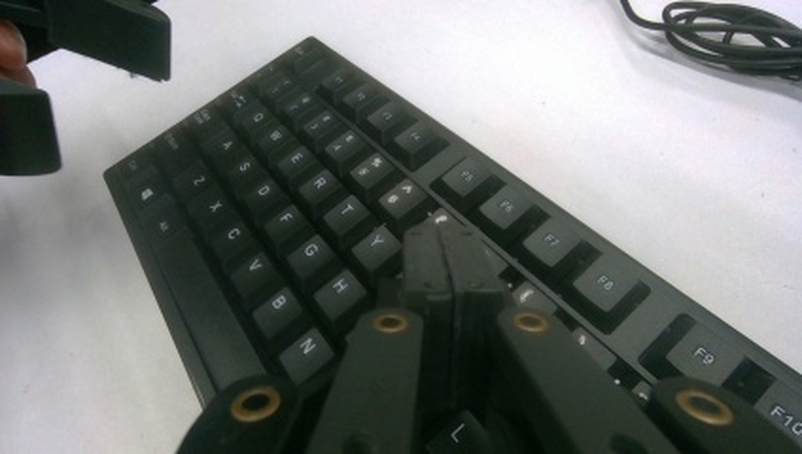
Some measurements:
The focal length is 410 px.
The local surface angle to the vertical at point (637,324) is 87°.
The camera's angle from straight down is 35°.
